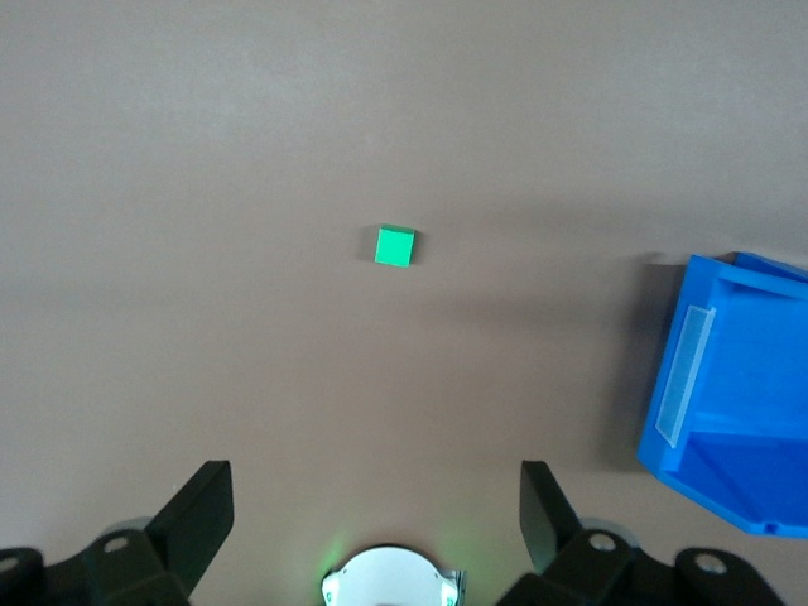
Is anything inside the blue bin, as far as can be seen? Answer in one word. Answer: No
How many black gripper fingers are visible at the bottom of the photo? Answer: Two
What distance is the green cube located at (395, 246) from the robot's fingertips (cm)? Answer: 36.0cm.
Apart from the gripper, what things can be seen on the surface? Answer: A green cube and a blue bin
